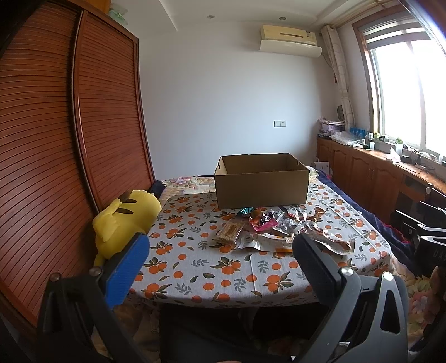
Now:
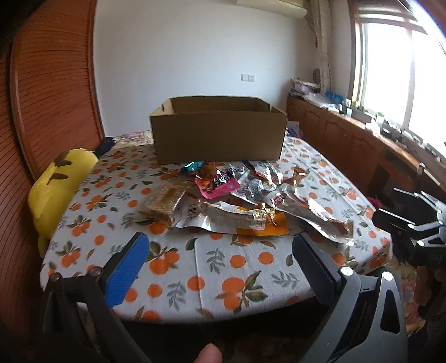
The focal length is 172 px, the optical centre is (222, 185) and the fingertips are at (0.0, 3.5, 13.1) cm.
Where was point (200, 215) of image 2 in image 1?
[253, 241]
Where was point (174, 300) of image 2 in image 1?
[238, 287]
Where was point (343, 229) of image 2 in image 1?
[347, 247]
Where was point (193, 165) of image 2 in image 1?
[245, 210]
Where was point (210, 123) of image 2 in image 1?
[256, 180]
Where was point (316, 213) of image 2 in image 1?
[328, 237]
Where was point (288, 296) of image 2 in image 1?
[306, 285]
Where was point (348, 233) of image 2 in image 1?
[350, 249]
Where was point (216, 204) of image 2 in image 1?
[263, 234]
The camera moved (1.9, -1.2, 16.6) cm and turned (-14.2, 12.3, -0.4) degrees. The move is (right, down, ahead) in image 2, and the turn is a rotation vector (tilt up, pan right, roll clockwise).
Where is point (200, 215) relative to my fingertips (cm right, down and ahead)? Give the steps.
Same point in image 1: (253, 241)
Lens distortion: too large to triangulate
Estimated depth ≈ 24.8 cm
Right of the camera ≈ -3.2 cm
Down from the camera ≈ 4.5 cm
From the fingertips = (right, down, depth) − fingertips = (-3.2, 4.5, 24.8) − (0.0, 3.5, 13.1) = (-3.2, 1.0, 11.7) cm
Between the fingers? no
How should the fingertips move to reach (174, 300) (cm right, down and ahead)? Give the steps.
Same point in image 1: (238, 287)
Lens distortion: significant, but it mostly cancels in the depth
Corrected for the turn = (238, 287) rotated by (14.2, -12.3, 0.4) degrees = (200, 236)
Shift in y = 236 − 300 = -64 px
Pixels from centre = 236 − 185 = 51 px
Depth = (focal length × move down − pixels from centre × move ahead) ÷ shift = (172 × (-1.2) − 51 × 16.6) ÷ (-64) = (-206.4 − 846.6) ÷ (-64) = -1053 ÷ (-64) = 16.5 cm
Right of the camera ≈ -5.7 cm
Down from the camera ≈ 13.8 cm
From the fingertips = (right, down, depth) − fingertips = (-5.7, 13.8, 16.5) − (0.0, 3.5, 13.1) = (-5.7, 10.3, 3.4) cm
Between the fingers? no
